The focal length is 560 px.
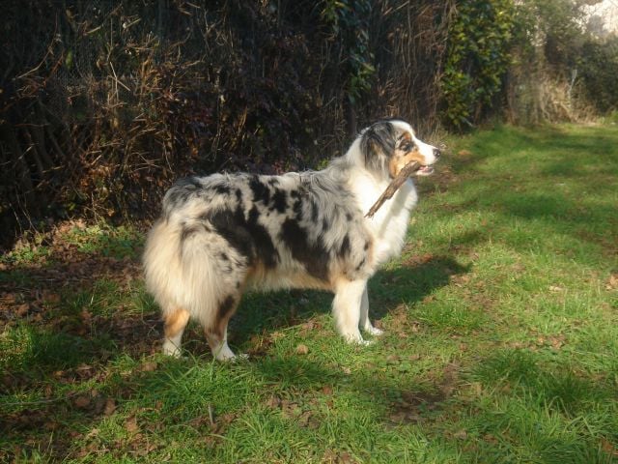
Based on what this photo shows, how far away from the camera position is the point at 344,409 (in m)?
3.35

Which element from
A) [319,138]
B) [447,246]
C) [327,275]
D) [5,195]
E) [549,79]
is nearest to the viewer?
[327,275]

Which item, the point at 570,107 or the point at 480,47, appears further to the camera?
the point at 570,107

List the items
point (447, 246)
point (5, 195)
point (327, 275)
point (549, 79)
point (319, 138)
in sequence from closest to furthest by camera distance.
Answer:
point (327, 275), point (5, 195), point (447, 246), point (319, 138), point (549, 79)

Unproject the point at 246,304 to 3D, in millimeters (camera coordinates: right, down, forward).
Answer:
(-547, 632, 4938)

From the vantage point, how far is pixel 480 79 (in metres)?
12.9

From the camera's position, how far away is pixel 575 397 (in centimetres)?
330

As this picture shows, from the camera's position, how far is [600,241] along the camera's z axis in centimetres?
635

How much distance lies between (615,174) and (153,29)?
774 cm

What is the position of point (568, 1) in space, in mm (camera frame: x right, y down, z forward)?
(7107, -6313, 15414)

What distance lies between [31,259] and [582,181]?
800 centimetres

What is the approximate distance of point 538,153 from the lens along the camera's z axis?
1120 cm

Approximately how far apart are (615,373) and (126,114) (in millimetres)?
4905

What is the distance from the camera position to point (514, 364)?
12.0 ft

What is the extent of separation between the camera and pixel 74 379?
3609 millimetres

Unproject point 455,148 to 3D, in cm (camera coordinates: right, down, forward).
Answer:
(299, -171, 1149)

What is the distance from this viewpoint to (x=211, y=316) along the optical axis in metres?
3.72

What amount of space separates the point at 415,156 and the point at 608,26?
17.4 metres

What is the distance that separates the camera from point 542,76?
49.1ft

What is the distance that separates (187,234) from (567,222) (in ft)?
16.8

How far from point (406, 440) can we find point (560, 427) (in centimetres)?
85

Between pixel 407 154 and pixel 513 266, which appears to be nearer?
pixel 407 154

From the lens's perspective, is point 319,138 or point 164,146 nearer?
point 164,146
